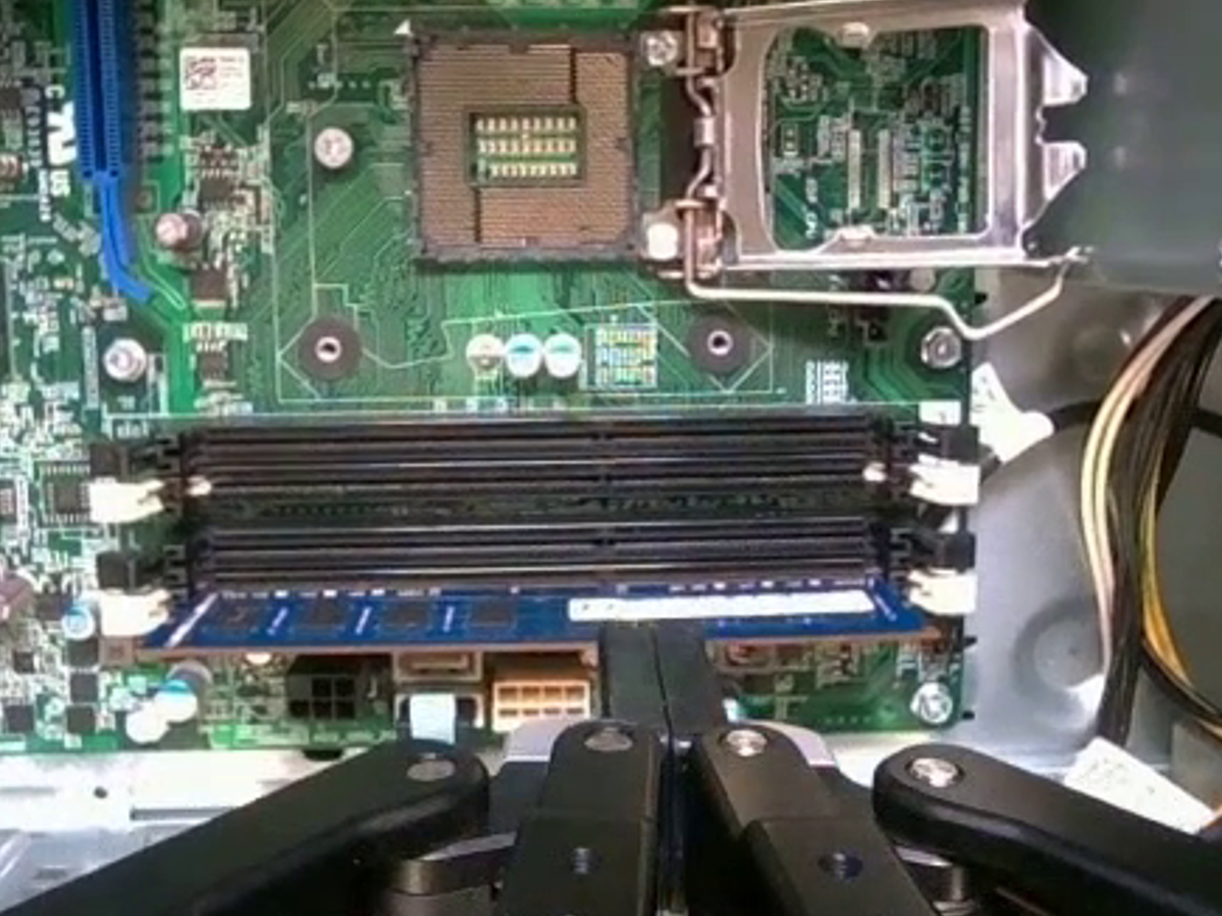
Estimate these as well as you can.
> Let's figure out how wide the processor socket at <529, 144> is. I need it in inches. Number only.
1.6
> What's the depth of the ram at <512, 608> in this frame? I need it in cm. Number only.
20.3
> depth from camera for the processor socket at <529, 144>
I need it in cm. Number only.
20.8
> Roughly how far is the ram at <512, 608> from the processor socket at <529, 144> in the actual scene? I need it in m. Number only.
0.086
